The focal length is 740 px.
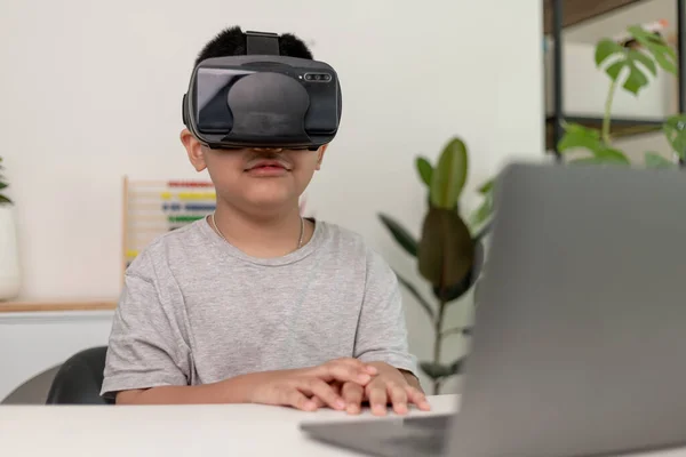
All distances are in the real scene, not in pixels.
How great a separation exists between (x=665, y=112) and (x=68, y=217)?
250 centimetres

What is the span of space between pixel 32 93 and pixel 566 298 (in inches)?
95.8

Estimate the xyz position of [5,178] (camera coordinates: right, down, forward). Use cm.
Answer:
(-112, -17, 245)

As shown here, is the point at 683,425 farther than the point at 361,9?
No

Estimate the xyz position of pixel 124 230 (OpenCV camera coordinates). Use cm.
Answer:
(-74, 1, 248)

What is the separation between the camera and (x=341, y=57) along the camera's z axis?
2.79 meters

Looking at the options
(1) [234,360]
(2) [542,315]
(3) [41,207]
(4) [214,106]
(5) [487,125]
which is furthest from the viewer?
(5) [487,125]

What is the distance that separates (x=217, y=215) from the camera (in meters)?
1.26

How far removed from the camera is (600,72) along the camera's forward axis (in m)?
3.11

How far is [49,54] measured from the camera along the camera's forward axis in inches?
98.2

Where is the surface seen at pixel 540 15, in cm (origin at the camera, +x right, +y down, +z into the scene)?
(83, -89, 309)

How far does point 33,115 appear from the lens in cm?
248

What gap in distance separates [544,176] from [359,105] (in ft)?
8.11

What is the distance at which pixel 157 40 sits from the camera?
2.58m

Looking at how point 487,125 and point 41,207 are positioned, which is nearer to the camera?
point 41,207

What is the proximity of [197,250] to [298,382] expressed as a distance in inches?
18.8

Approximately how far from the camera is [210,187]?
2596 millimetres

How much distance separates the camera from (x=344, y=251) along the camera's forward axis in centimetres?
129

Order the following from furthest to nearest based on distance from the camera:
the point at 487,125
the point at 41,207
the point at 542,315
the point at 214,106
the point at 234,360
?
the point at 487,125 → the point at 41,207 → the point at 234,360 → the point at 214,106 → the point at 542,315

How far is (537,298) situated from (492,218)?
0.17 feet

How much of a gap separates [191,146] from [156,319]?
0.31 metres

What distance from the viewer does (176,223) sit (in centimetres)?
255

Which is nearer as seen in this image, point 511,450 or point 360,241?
point 511,450
